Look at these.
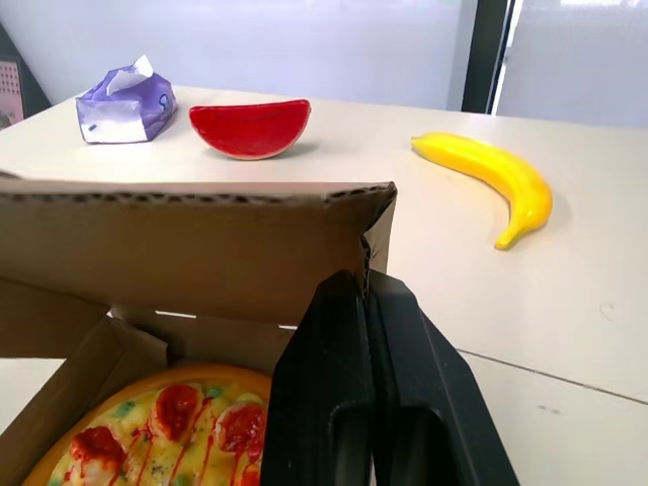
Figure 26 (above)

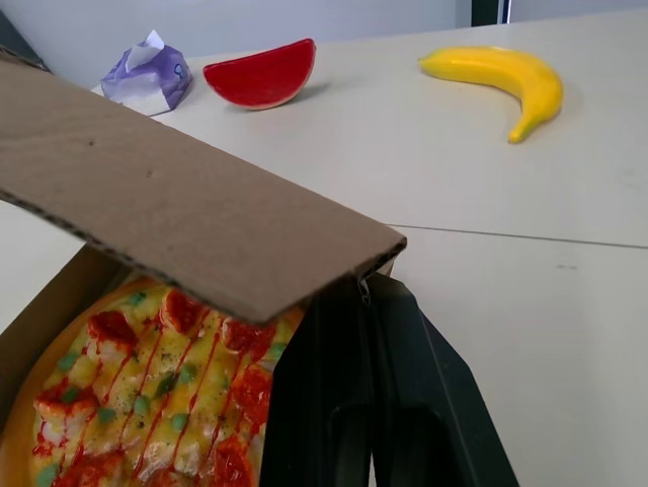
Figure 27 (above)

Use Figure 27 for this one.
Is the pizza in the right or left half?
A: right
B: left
B: left
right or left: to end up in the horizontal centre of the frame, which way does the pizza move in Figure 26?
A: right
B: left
A: right
